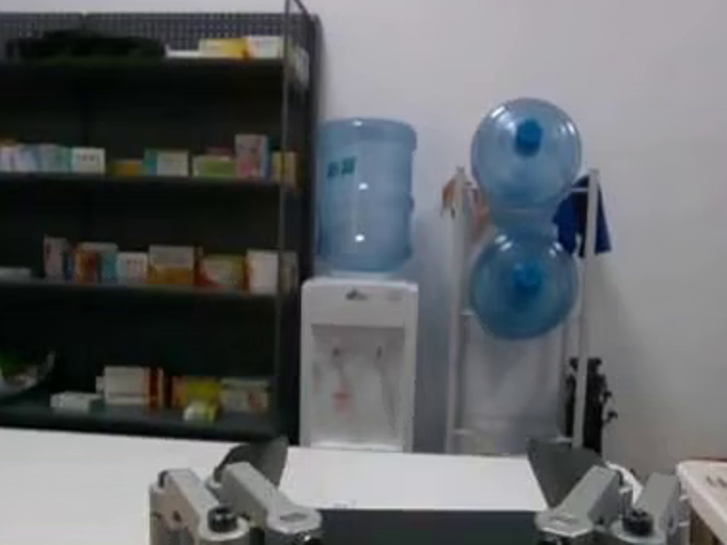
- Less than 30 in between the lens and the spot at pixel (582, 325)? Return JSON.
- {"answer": false}
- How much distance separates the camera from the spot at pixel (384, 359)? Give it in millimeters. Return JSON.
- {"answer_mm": 1619}
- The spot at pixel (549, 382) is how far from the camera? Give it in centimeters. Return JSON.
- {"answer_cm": 193.8}
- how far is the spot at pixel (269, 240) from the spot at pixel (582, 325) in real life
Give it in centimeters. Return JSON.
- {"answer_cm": 98.8}
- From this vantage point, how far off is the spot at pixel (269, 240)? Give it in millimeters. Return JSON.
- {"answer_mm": 2012}
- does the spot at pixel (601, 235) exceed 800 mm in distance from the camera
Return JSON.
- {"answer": true}
